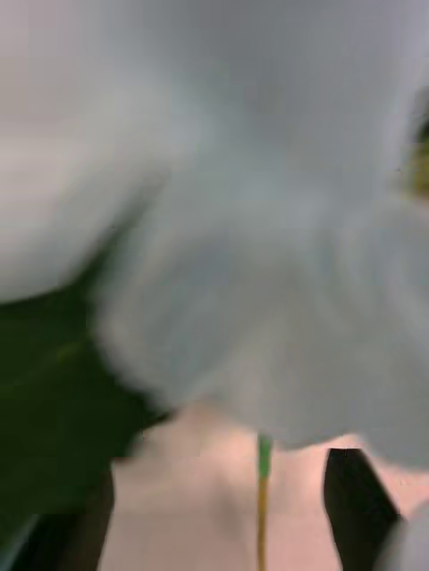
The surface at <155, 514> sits 4.8 inches from the camera.
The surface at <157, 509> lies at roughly 4.8 inches from the camera.
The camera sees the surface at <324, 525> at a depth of 4.9 inches.
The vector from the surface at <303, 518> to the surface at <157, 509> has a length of 2.0 inches.
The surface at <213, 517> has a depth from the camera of 4.8 inches.
